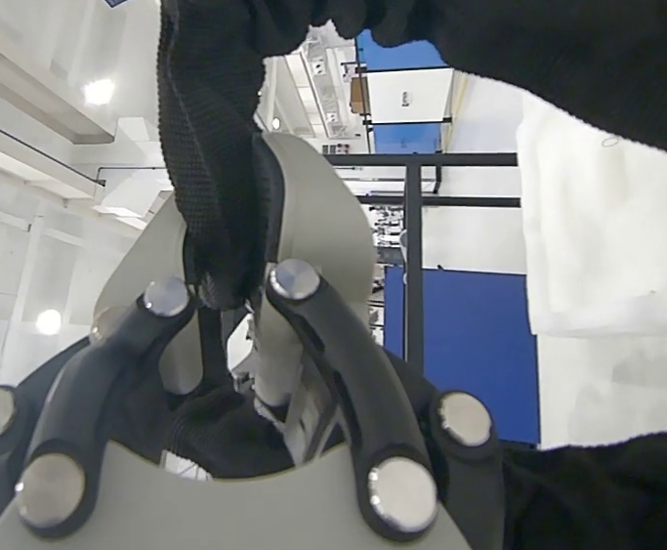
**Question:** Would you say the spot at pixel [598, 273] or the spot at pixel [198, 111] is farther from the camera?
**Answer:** The spot at pixel [598, 273].

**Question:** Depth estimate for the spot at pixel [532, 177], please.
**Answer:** 47.9 cm.

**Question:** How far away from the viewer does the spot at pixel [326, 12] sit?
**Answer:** 9.7 cm.

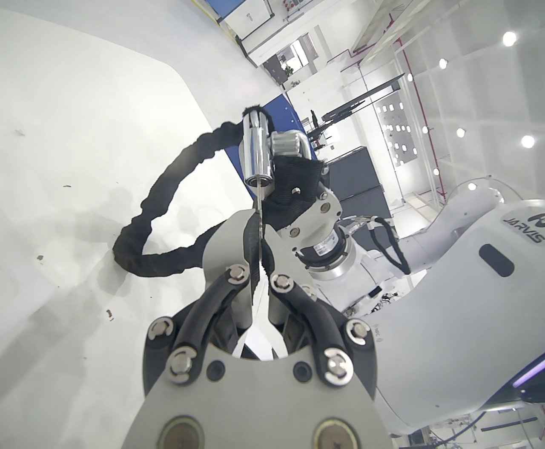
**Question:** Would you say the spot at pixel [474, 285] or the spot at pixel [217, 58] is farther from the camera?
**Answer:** The spot at pixel [217, 58].

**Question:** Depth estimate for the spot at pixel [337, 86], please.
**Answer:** 622.0 cm.

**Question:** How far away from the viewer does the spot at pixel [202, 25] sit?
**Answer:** 307.4 cm.

